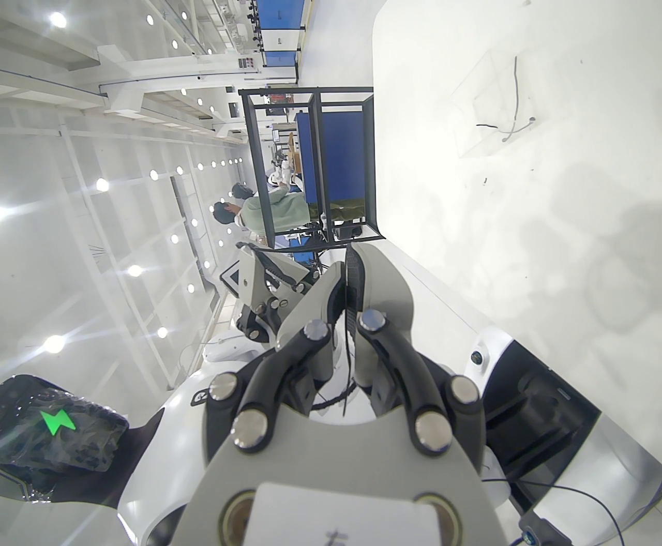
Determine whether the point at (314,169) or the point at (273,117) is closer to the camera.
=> point at (314,169)
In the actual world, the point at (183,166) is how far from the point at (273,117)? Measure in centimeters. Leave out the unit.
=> 245
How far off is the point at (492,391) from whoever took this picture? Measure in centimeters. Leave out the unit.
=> 84
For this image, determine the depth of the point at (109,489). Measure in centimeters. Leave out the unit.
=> 35
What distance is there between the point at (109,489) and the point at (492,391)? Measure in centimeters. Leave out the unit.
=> 103
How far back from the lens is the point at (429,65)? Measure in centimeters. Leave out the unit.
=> 44
